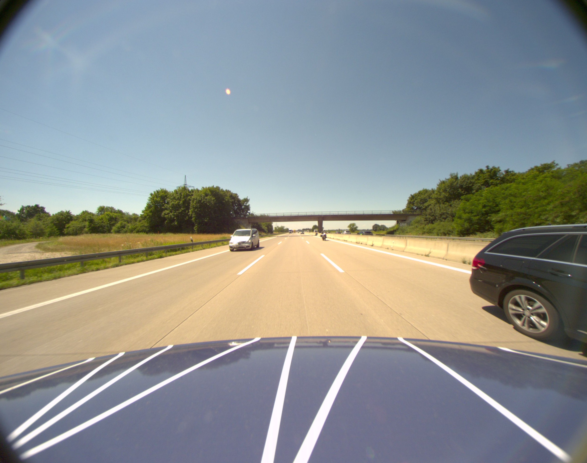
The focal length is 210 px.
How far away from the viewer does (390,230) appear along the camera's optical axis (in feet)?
216

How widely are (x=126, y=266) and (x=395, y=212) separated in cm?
7305

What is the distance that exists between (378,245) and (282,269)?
36.4ft

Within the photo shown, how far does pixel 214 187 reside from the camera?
62137 mm

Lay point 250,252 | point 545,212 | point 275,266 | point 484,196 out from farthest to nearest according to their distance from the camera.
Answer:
point 484,196 > point 545,212 > point 250,252 > point 275,266

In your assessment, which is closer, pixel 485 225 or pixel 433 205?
pixel 485 225

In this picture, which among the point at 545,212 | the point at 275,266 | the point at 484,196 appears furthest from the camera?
the point at 484,196

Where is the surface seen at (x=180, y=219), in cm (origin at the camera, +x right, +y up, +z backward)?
(-3968, 500, -7181)

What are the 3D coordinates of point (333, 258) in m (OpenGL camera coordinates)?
(2.21, -1.41, -11.71)

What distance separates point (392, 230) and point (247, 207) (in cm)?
5186

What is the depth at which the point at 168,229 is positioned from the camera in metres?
68.5

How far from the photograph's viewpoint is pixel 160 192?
6985 centimetres

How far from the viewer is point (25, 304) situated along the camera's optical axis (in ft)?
17.3

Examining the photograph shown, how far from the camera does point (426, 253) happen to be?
5032mm

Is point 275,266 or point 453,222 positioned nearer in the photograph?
point 275,266

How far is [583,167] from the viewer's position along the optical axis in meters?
48.4

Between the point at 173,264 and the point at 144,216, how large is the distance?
261 ft

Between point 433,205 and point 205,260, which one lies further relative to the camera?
point 433,205

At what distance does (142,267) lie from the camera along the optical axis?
10.8m

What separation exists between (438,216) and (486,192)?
1095 cm

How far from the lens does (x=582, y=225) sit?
22.4 m

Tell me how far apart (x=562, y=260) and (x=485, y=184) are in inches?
2392

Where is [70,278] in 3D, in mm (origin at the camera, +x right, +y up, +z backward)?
(-8924, -1796, -8196)
